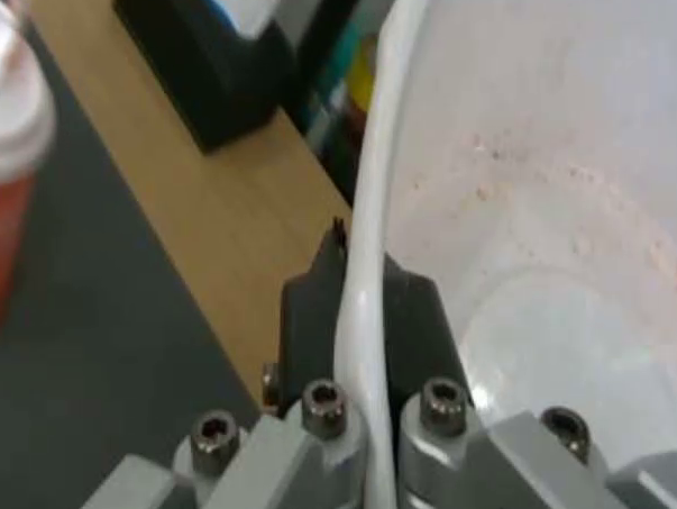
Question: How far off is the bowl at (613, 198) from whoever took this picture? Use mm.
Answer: Around 218mm.

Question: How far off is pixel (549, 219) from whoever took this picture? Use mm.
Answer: Around 214mm.

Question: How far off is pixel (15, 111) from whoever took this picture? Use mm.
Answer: Around 314mm.

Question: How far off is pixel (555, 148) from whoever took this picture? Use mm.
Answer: Around 213mm.

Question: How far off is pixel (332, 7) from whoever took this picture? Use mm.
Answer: Around 804mm.

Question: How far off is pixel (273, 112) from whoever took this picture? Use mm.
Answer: Around 707mm.

